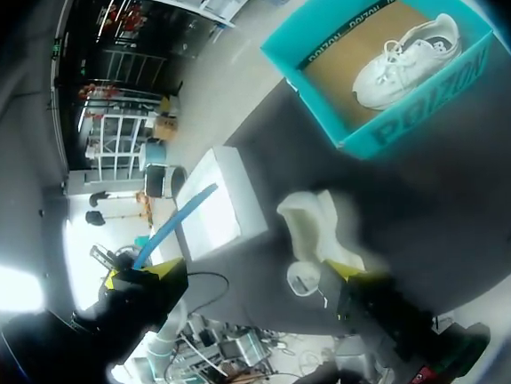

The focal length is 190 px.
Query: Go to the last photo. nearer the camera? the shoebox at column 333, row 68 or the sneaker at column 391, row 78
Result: sneaker
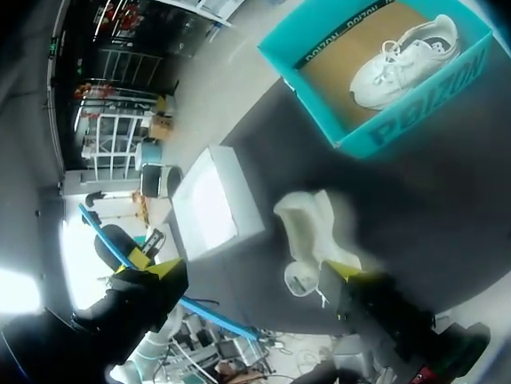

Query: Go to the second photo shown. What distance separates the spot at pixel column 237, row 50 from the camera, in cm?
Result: 171.0
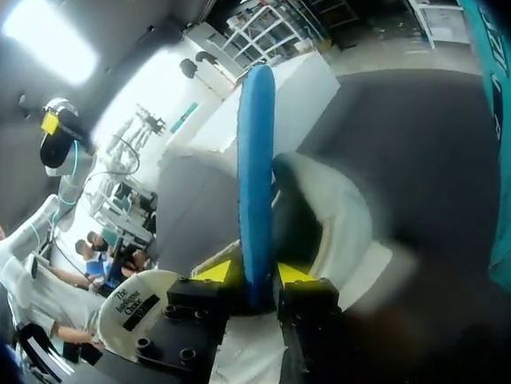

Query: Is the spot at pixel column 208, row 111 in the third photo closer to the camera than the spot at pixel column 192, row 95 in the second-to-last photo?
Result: Yes.
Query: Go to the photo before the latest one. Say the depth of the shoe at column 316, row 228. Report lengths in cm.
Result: 32.8
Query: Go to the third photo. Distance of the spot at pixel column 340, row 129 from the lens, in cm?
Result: 26.3
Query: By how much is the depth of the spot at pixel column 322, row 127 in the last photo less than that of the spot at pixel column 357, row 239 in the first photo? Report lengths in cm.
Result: 5.1
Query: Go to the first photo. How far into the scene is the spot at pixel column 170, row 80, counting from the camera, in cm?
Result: 340.7
